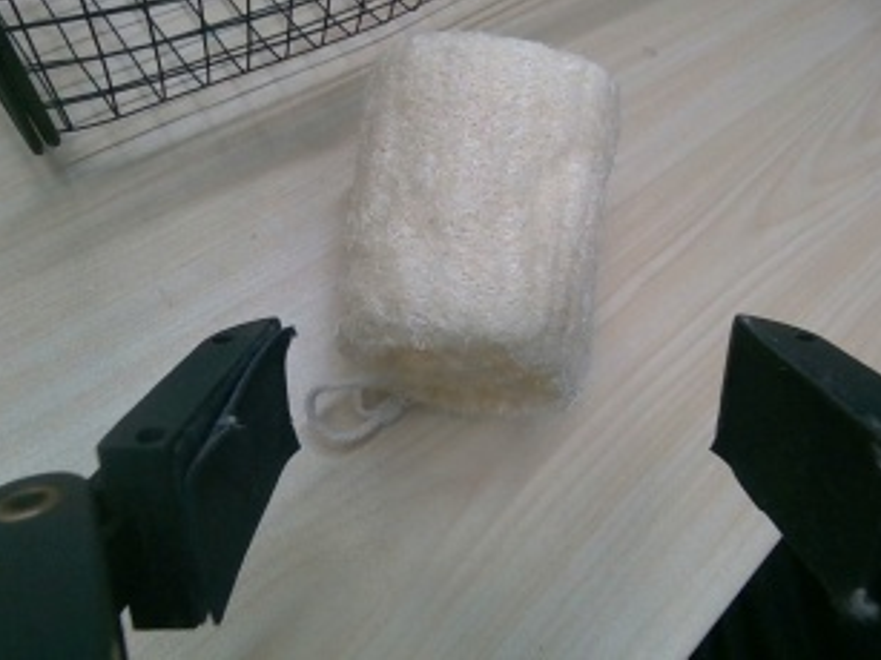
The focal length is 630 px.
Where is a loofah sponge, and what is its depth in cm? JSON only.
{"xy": [477, 213], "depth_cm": 12.6}
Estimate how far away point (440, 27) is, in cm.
22.4
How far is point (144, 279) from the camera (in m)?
0.164
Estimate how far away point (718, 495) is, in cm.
18.2
